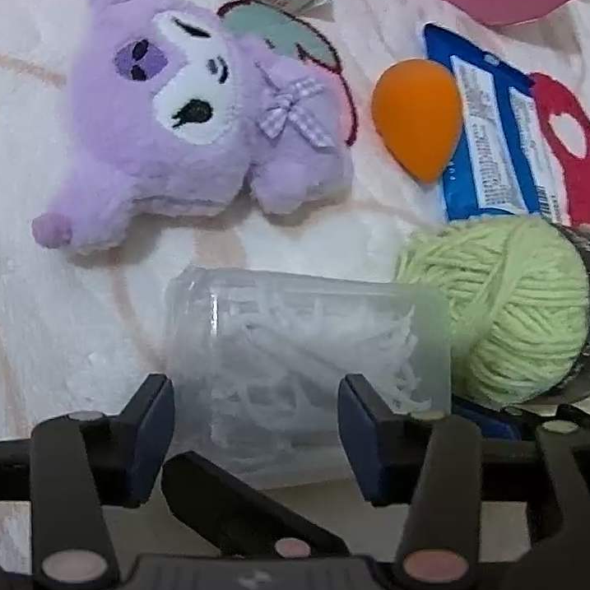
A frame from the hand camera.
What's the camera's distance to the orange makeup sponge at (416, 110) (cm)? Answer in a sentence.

Along the camera's viewing axis, the orange makeup sponge at (416, 110) is 24.4 cm out.

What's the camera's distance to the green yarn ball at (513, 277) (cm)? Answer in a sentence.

Along the camera's viewing axis, the green yarn ball at (513, 277) is 18.7 cm out.

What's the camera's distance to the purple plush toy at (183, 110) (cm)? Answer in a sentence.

Along the camera's viewing axis, the purple plush toy at (183, 110) is 17.0 cm out.

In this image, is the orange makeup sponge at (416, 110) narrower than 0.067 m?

Yes.

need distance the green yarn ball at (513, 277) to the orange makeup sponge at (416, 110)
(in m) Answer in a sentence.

The distance of the green yarn ball at (513, 277) from the orange makeup sponge at (416, 110) is about 0.089 m.

